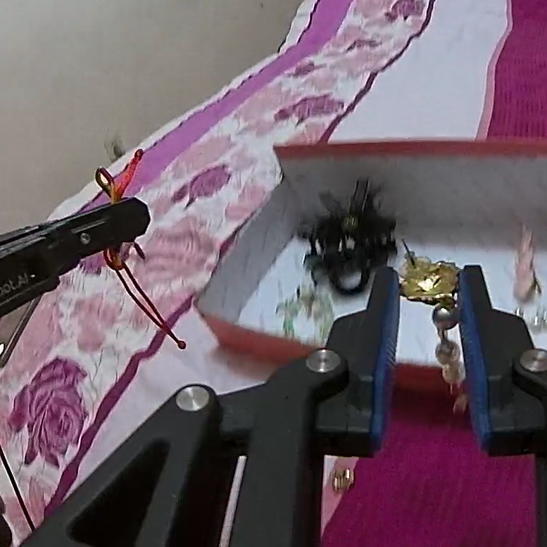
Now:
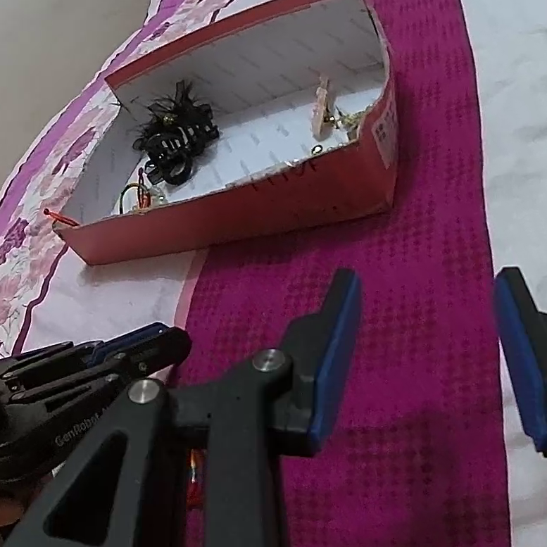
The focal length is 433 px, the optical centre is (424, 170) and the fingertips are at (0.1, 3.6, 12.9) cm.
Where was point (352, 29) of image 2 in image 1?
out of view
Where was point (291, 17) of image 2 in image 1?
[510, 162]
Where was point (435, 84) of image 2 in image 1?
out of view
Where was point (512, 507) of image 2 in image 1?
out of view
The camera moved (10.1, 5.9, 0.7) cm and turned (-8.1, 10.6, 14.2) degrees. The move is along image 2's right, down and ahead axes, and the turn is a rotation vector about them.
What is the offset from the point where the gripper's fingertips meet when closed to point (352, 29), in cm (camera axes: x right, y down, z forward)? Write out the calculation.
Match in image 1: out of view, so can't triangulate
Estimated depth ≈ 32.3 cm
Right of the camera ≈ -5.6 cm
Down from the camera ≈ -11.1 cm
Offset = (right, down, depth) − fingertips = (-5.6, -11.1, 32.3) − (0.1, 3.6, 12.9) = (-5.7, -14.7, 19.4) cm
Between the fingers? no
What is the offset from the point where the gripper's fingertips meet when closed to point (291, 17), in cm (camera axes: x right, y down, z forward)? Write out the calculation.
Match in image 1: (510, 162)
Lens distortion: too large to triangulate
Estimated depth ≈ 31.2 cm
Right of the camera ≈ -10.3 cm
Down from the camera ≈ -11.9 cm
Offset = (right, down, depth) − fingertips = (-10.3, -11.9, 31.2) − (0.1, 3.6, 12.9) = (-10.4, -15.5, 18.3) cm
Between the fingers? no
